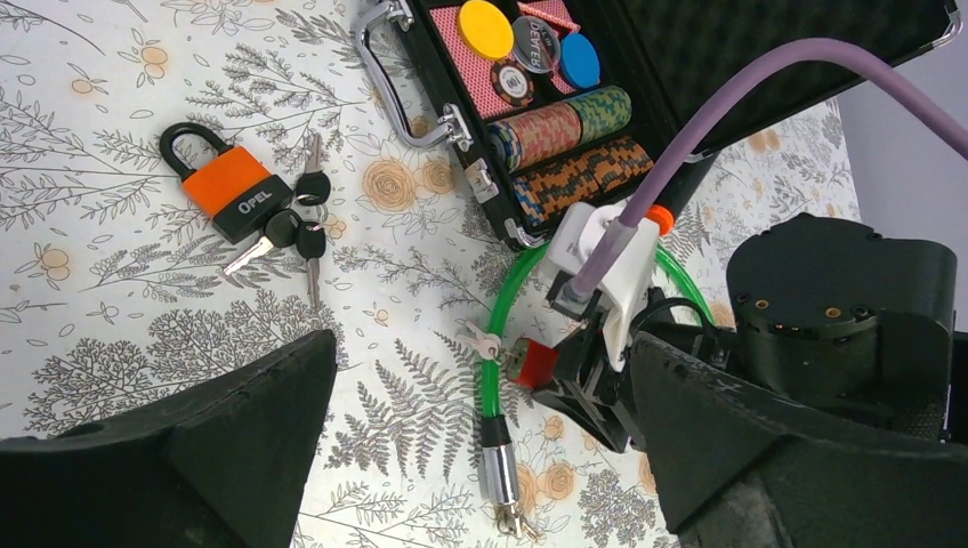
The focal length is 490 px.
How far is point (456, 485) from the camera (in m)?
0.332
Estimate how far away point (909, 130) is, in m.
0.702
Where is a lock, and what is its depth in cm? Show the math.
Pixel: (233, 188)
Endpoints: (176, 123), (265, 222)
Apparent size = sqrt((265 - 176)^2 + (222 - 123)^2) = 133 px
Real size ≈ 7.6 cm
Depth = focal length * real size / apparent size = 490 * 7.6 / 133 = 28.0 cm
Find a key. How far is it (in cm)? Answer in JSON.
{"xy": [280, 228], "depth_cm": 29.5}
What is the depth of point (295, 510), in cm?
11.8
